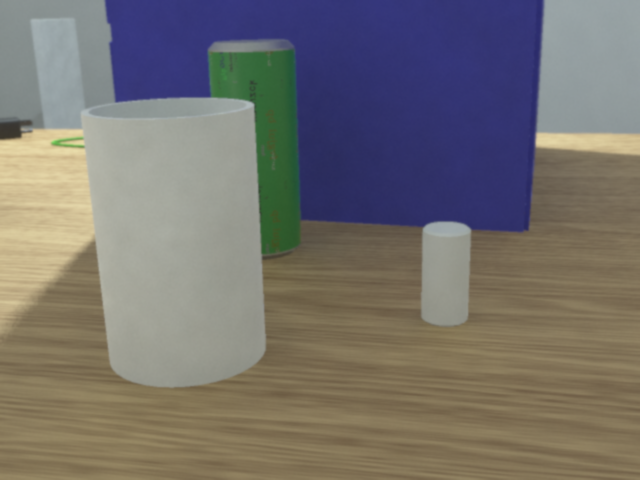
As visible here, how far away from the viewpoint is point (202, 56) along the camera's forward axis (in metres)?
0.549

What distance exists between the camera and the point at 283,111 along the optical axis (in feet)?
1.485

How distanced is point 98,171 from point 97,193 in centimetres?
1.0

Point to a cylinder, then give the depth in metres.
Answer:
(445, 273), 0.360 metres

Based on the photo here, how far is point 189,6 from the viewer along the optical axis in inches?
21.28

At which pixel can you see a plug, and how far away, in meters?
(13, 128), 0.971 meters

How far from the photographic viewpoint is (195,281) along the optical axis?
305 millimetres

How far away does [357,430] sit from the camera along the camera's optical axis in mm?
281

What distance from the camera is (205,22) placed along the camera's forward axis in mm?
541

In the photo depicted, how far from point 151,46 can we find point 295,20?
11.5cm

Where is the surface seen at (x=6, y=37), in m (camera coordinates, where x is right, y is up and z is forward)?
(-1.840, 1.188, 4.391)

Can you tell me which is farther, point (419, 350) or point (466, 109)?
point (466, 109)

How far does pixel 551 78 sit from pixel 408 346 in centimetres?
311.2

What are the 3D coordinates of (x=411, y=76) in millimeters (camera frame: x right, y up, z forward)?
(62, 112, 511)

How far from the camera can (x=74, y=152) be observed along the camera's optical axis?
870 millimetres

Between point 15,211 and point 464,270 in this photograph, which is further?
point 15,211

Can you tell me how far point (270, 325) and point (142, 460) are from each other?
123 millimetres

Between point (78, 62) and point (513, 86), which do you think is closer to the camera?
point (513, 86)

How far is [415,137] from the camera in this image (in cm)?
52.2
